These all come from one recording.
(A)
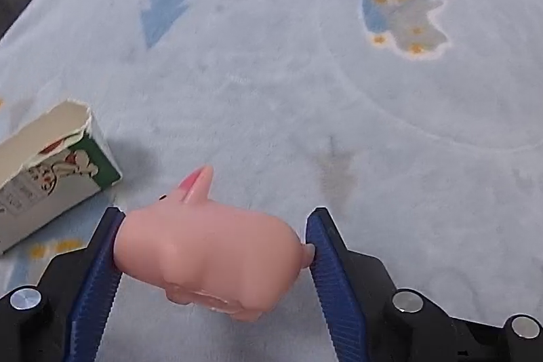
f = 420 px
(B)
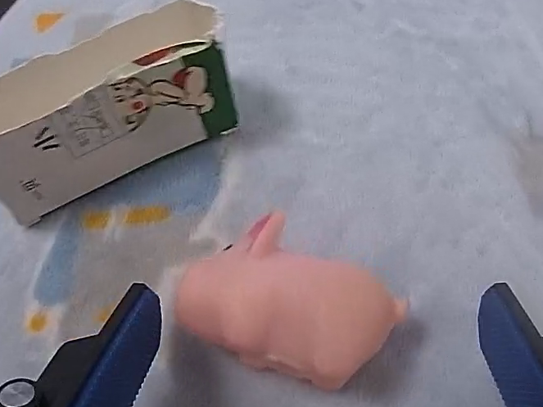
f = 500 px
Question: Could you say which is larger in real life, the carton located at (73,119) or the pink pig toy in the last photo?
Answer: The carton.

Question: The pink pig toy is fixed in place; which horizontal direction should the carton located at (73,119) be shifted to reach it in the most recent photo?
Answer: Right.

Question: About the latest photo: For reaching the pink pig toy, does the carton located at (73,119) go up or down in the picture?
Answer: Down.

